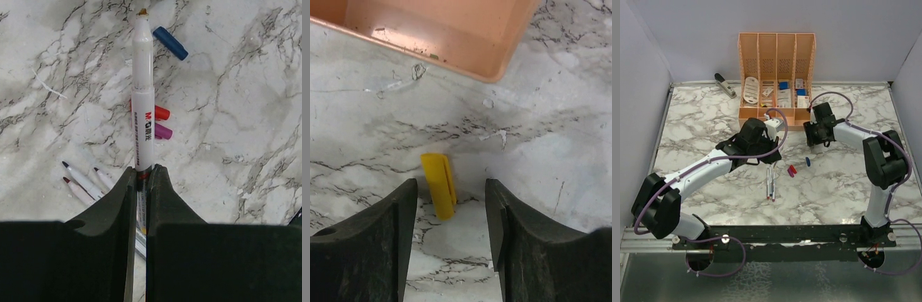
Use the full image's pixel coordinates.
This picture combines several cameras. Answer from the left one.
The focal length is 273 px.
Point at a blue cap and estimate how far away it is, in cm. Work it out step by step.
Location: (171, 44)
Opposite edges: (156, 29), (186, 57)
Size in pixels = √((186 − 156)² + (57 − 29)²) = 41 px
Physical size ≈ 4.1 cm
Depth = focal length × physical size ÷ size in pixels = 273 × 4.1 ÷ 41 = 27.3 cm
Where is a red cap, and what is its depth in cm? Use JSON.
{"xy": [162, 114], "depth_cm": 27.3}
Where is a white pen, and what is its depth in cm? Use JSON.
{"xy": [143, 100], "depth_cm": 10.9}
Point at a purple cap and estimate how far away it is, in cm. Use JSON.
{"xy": [163, 132], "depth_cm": 27.4}
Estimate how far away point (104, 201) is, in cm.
9.5
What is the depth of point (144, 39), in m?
0.095
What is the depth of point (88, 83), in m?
0.259
